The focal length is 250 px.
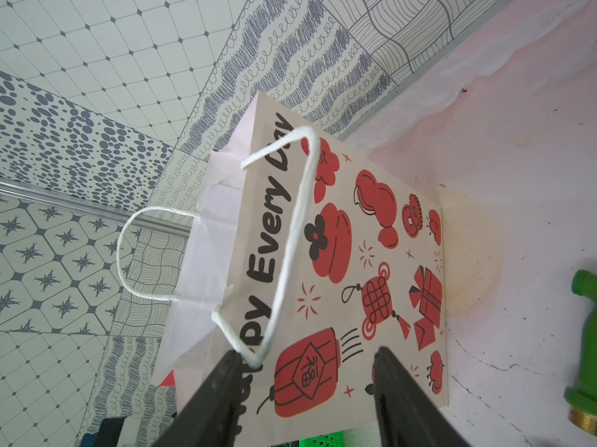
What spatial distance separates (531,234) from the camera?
0.791 ft

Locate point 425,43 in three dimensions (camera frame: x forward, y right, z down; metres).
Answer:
(0.389, 0.203, -0.269)

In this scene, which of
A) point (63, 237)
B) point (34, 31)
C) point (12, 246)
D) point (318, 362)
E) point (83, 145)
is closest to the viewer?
point (318, 362)

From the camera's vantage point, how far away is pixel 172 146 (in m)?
0.582

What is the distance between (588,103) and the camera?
23.0cm

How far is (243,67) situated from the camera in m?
0.422

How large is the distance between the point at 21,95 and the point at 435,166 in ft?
2.386

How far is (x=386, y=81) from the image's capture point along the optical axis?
44.6cm

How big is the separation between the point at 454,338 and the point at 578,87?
268 mm

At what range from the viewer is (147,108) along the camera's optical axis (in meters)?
0.495

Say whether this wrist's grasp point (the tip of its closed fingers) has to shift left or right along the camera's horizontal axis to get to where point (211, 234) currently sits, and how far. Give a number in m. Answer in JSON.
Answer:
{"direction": "left", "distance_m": 0.092}

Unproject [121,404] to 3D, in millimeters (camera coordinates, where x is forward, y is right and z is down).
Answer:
(687, -472, 450)

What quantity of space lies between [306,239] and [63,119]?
0.634 meters

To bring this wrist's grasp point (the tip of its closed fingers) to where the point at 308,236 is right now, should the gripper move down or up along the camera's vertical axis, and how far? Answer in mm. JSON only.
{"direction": "up", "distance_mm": 41}

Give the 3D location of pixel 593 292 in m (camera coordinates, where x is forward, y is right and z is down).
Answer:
(0.190, 0.230, 0.051)

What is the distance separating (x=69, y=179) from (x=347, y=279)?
0.835 meters

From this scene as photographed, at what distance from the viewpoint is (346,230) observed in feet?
0.647

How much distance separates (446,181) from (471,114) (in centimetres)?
8.8

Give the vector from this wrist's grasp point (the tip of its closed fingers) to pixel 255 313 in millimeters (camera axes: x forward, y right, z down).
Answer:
(42, -27, -3)

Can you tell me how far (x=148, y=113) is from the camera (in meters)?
0.504

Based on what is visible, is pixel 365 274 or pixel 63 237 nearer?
pixel 365 274

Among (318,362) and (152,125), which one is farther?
(152,125)

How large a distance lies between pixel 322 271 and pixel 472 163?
25.6 centimetres

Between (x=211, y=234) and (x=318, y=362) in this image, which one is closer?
(x=318, y=362)

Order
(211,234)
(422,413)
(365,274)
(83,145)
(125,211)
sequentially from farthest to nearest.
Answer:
(125,211)
(83,145)
(211,234)
(365,274)
(422,413)

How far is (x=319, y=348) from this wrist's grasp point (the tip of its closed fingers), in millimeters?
72

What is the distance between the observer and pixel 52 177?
26.83 inches
